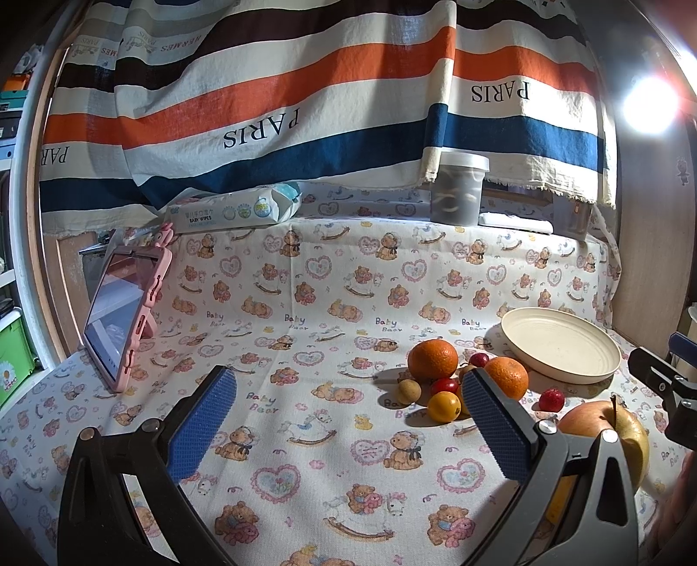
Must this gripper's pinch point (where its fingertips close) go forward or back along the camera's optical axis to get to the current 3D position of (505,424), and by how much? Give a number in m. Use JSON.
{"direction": "back", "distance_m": 0.064}

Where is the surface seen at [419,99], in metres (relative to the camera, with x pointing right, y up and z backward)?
(0.109, 0.288, -0.315)

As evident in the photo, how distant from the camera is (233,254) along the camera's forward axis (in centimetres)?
36.4

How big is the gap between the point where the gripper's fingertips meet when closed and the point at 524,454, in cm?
9.3

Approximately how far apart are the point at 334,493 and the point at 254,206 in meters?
0.334

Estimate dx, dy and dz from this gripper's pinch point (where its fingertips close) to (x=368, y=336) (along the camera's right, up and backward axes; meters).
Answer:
(0.029, -0.027, -0.225)

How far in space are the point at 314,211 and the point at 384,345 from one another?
25.9 centimetres

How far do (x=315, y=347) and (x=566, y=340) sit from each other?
36.7 centimetres

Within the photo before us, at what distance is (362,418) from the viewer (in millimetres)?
212

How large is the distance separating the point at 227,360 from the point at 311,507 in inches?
8.29

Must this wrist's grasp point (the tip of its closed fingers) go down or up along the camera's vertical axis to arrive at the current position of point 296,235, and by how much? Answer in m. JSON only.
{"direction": "up", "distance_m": 0.111}

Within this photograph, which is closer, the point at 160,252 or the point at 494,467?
the point at 494,467

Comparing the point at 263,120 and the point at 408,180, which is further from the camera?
the point at 408,180

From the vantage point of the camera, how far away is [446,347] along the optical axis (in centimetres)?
24.0

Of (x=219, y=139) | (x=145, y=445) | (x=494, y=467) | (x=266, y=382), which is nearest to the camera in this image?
(x=145, y=445)

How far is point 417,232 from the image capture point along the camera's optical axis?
13.75 inches

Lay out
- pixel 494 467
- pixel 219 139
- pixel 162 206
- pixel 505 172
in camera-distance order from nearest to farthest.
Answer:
pixel 494 467 < pixel 219 139 < pixel 505 172 < pixel 162 206

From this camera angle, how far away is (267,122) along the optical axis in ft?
1.067

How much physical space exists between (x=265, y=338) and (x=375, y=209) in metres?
0.276

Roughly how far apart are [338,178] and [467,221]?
20.7cm

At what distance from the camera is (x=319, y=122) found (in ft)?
1.046

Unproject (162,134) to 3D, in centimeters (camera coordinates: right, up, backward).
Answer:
(-28.9, 24.6, -29.2)

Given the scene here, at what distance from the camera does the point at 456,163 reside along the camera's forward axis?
0.317 meters

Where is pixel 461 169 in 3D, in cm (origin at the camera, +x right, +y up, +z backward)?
(16.1, 16.9, -32.2)

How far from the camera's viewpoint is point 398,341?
13.39 inches

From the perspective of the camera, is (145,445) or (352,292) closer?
(145,445)

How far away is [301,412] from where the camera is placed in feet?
0.712
